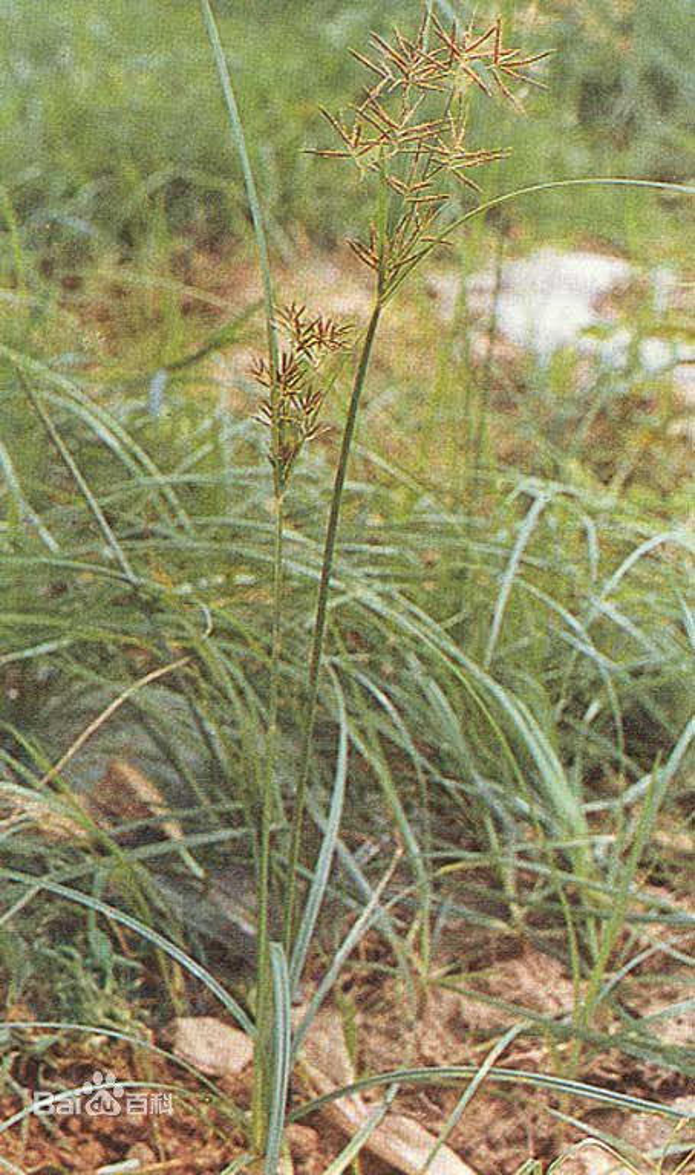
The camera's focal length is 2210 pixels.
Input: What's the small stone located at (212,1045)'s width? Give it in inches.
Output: 1.0 inches
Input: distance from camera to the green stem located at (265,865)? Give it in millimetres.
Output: 867 millimetres
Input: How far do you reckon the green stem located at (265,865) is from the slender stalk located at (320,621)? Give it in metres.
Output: 0.109 metres
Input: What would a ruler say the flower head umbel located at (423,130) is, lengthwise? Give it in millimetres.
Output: 97 millimetres
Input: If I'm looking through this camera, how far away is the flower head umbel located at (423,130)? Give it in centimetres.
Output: 75.7 centimetres
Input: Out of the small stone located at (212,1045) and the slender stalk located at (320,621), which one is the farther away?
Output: the small stone
